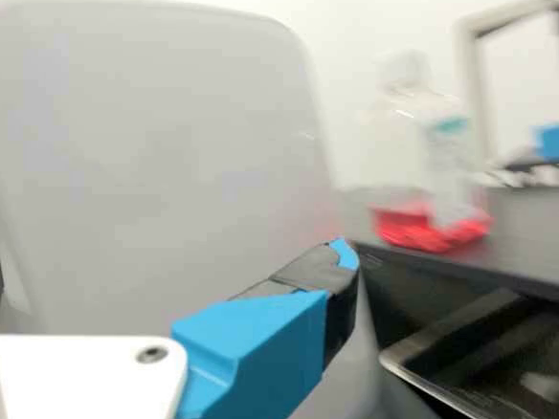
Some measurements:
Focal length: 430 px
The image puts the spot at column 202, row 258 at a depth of 0.288 metres.
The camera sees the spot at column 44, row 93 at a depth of 0.229 metres.
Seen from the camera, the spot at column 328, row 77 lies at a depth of 1.189 metres.
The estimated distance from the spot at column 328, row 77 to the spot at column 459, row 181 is 0.912 metres.
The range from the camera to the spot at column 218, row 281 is 0.295 metres.
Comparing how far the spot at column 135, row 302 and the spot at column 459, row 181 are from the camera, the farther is the spot at column 459, row 181.
